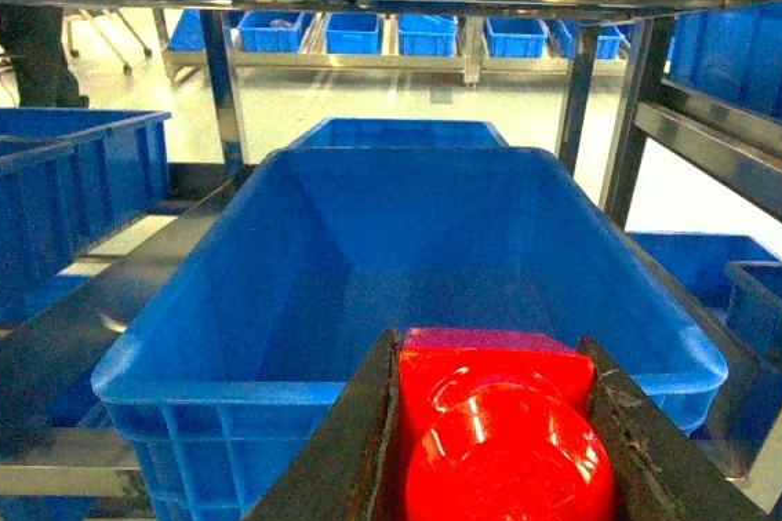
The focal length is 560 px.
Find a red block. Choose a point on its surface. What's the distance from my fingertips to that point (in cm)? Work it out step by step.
Where the fingertips would meet: pixel (478, 357), depth ≈ 10.1 cm
Red block: pixel (505, 467), depth ≈ 6.8 cm
Forward = object depth - fingertip depth = 6.8 - 10.1 = -3.3 cm
Right of the fingertips ≈ 0.0 cm
Down from the fingertips ≈ 0.6 cm
Straight-line distance = √(forward² + right² + down²) = √((-3.3)² + 0.0² + 0.6²) = 3.4 cm
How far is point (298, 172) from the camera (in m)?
0.656
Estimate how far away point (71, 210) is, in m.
0.776
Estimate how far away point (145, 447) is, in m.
0.277
